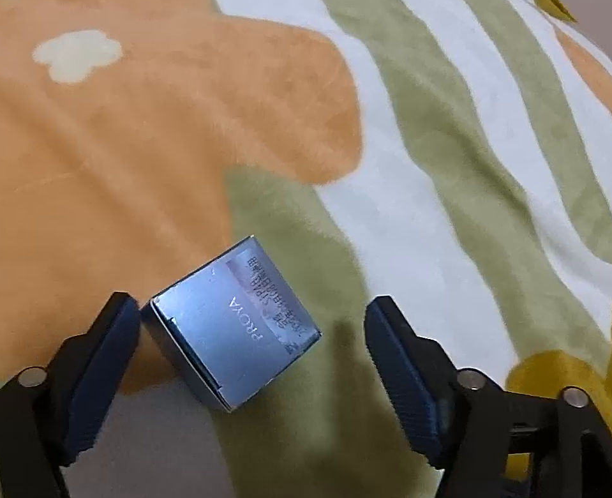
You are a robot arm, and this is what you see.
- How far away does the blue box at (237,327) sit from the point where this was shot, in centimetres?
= 10.4
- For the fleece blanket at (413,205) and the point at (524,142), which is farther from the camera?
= point at (524,142)
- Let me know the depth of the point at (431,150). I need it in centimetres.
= 20.2
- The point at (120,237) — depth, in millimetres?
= 124
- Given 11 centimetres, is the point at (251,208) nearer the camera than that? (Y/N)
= N.
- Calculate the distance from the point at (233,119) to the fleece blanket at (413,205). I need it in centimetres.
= 9.2
